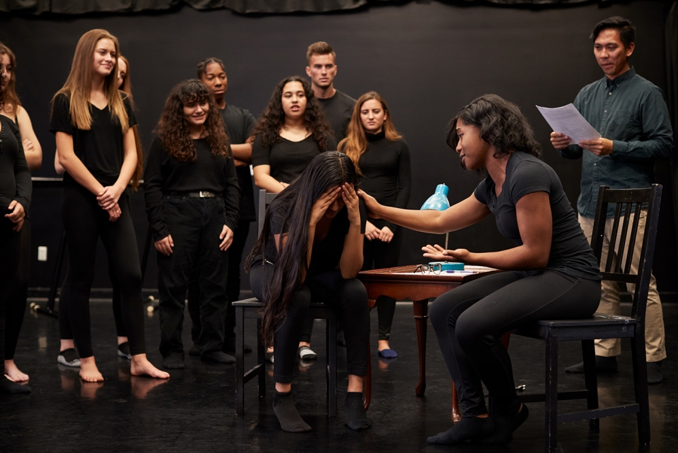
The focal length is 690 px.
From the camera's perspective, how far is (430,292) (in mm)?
2596

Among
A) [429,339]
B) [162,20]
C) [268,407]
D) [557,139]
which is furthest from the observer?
[162,20]

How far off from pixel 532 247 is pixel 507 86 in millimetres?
4212

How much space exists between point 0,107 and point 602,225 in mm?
2657

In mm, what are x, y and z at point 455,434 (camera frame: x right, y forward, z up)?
(396, 2345, -708)

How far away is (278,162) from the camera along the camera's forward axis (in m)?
3.75

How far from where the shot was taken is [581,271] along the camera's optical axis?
2316 millimetres

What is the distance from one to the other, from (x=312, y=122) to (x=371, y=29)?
2.72 m

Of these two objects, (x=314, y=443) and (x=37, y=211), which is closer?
(x=314, y=443)

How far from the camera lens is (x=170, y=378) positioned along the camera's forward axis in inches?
134

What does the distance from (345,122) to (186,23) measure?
282 cm

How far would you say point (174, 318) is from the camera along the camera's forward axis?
365 centimetres

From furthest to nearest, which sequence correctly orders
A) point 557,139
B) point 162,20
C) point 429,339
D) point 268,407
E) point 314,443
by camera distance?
point 162,20
point 429,339
point 557,139
point 268,407
point 314,443

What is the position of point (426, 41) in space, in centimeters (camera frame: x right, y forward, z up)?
(78, 620, 166)

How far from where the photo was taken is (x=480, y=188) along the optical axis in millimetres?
2548

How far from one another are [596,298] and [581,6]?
4.45 meters

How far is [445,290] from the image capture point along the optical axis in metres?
2.58

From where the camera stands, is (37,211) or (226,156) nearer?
(226,156)

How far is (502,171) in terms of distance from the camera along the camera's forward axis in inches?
94.2

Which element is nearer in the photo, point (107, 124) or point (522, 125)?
point (522, 125)

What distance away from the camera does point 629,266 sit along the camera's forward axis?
261cm

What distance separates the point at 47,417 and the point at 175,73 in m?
4.24

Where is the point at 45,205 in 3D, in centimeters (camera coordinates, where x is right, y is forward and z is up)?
(-273, 640, 20)
